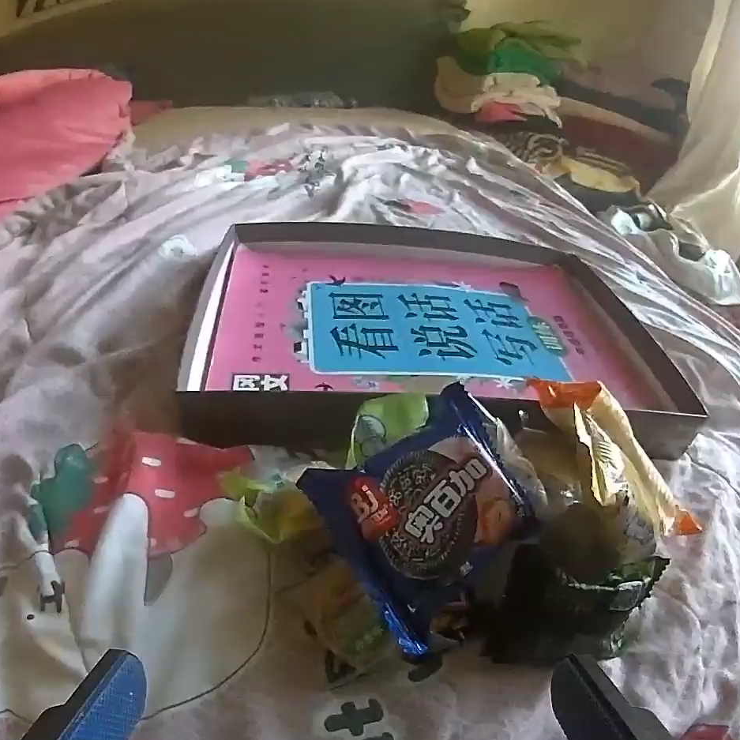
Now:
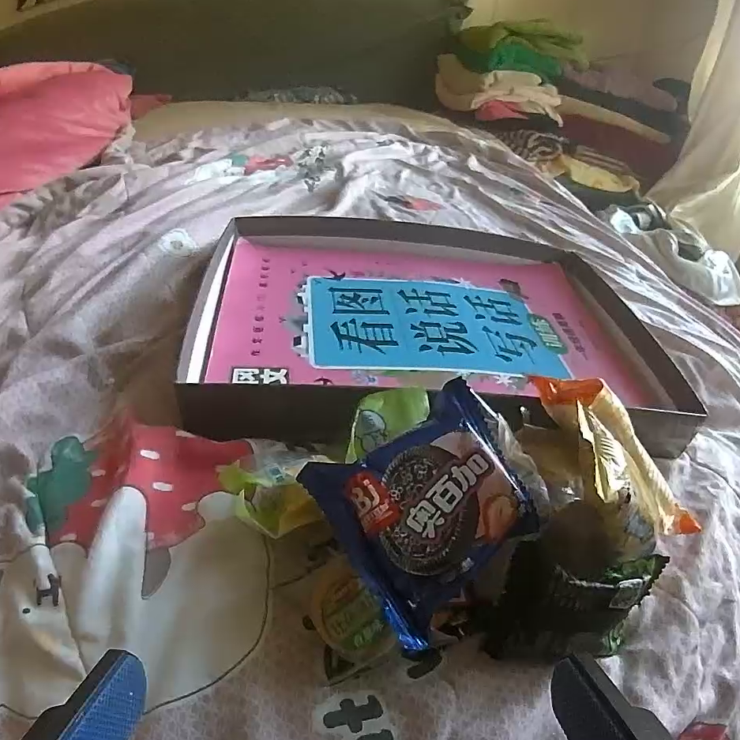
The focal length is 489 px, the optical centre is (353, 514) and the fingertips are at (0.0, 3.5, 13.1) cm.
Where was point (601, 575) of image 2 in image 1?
[601, 578]
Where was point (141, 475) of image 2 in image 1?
[143, 482]
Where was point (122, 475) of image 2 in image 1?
[124, 482]
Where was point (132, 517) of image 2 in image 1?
[134, 524]
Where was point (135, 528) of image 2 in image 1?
[137, 535]
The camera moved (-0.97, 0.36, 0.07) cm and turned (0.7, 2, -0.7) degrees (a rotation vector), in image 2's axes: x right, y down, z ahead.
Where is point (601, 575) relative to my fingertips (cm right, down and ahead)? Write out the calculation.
In image 1: (601, 578)
Lens distortion: too large to triangulate
Estimated depth ≈ 16.9 cm
Right of the camera ≈ 9.5 cm
Down from the camera ≈ 2.3 cm
From the fingertips = (right, down, depth) - fingertips = (9.5, 2.3, 16.9) - (0.0, 3.5, 13.1) = (9.5, -1.2, 3.8) cm
Is that point where the fingertips would close? no
